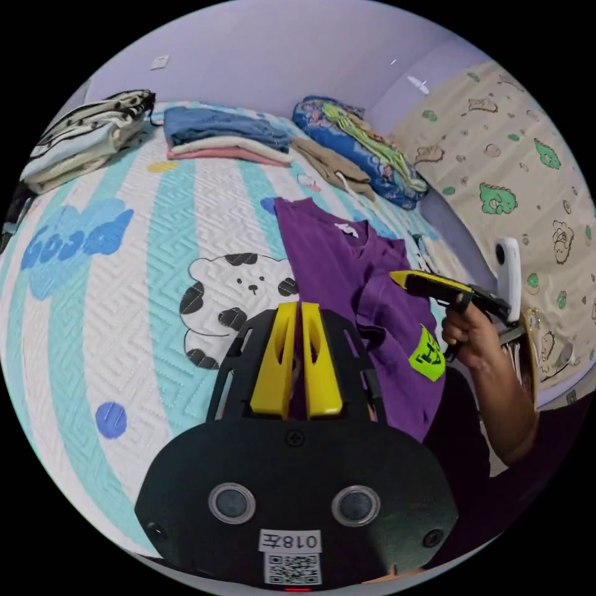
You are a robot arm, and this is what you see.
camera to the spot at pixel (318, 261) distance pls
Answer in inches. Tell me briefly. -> The spot at pixel (318, 261) lies at roughly 11.4 inches from the camera.
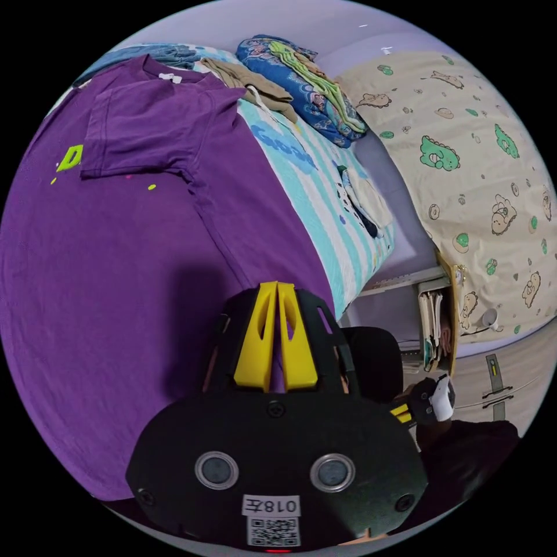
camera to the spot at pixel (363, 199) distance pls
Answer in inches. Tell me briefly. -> The spot at pixel (363, 199) lies at roughly 24.4 inches from the camera.
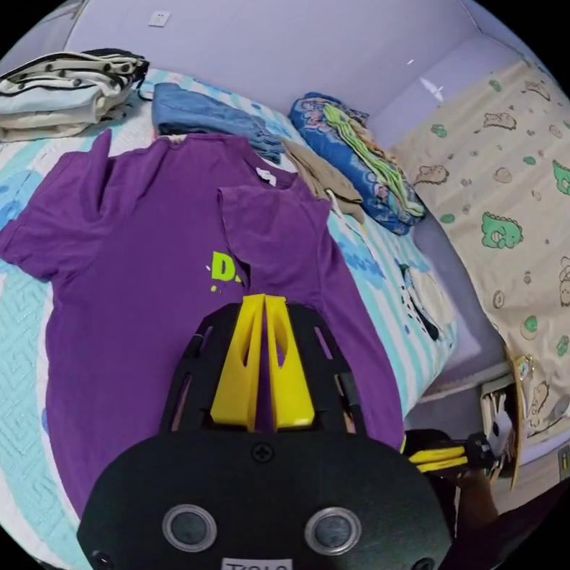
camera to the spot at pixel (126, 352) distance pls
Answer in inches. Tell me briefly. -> The spot at pixel (126, 352) lies at roughly 6.0 inches from the camera.
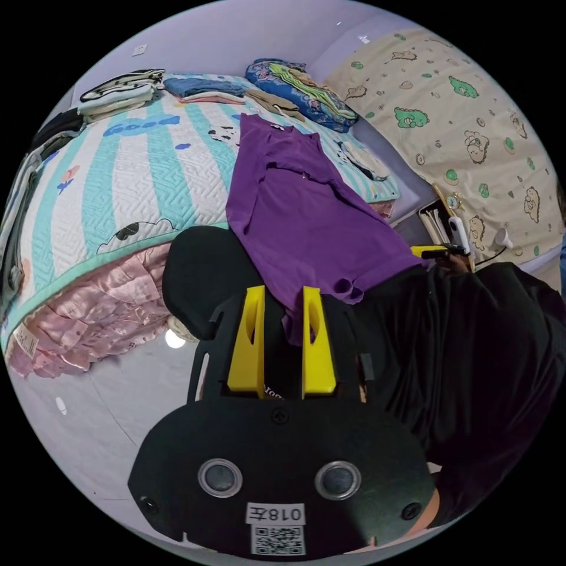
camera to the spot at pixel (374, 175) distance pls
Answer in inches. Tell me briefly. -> The spot at pixel (374, 175) lies at roughly 32.7 inches from the camera.
